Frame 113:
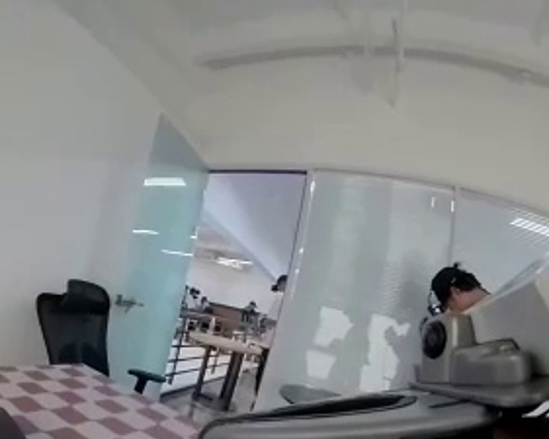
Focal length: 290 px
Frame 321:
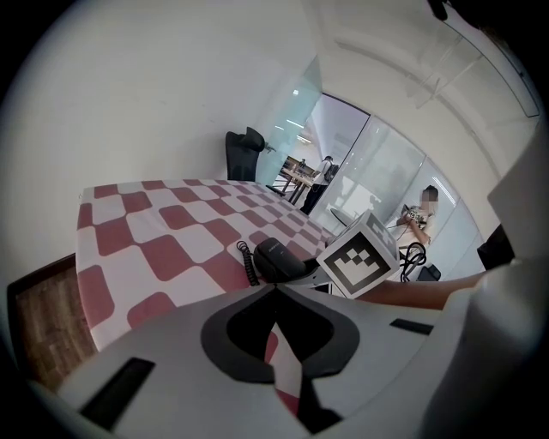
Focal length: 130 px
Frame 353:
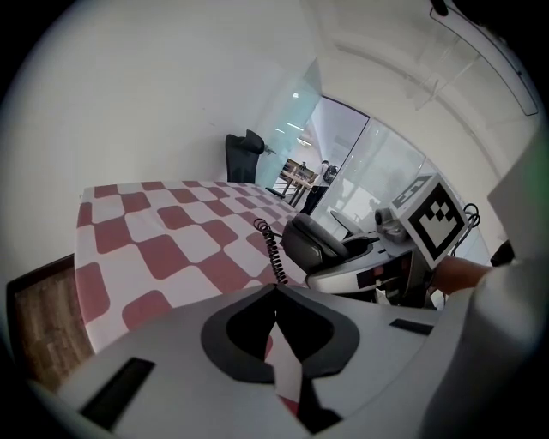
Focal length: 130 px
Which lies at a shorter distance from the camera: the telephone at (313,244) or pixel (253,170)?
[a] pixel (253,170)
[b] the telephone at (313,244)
[b] the telephone at (313,244)
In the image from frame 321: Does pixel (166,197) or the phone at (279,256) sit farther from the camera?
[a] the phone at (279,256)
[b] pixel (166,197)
[b] pixel (166,197)
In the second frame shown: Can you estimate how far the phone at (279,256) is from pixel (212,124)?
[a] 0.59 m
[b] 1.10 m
[b] 1.10 m
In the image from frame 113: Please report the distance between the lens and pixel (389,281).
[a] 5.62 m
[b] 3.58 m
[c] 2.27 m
[c] 2.27 m
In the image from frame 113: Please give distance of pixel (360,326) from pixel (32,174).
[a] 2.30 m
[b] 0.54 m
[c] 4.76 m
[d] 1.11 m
[a] 2.30 m
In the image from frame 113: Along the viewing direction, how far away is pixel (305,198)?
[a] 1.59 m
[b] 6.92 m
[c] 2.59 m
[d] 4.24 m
[c] 2.59 m
